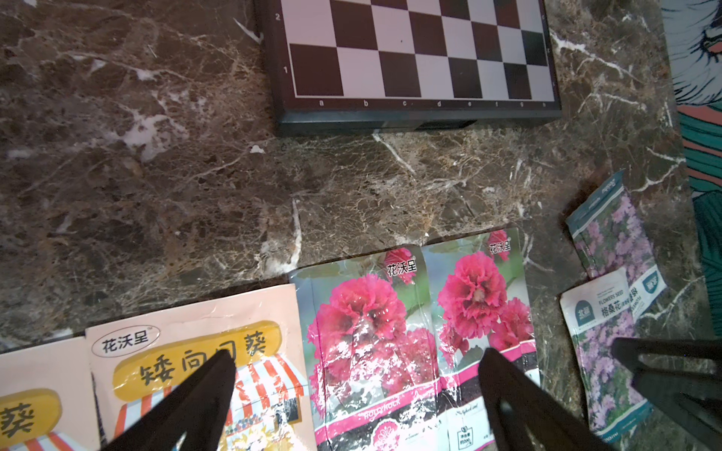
Input: If the gripper slid straight sideways into the shop packet located at x=146, y=351, which side of the shop packet located at x=146, y=351, as the camera sees it, would take the hit, left or right?
Output: right
Input: Packing a shelf left to right in the order shown in the photo, does the magenta-flower seed packet located at x=364, y=309 go in before or after the shop packet located at x=146, y=351?
Output: after
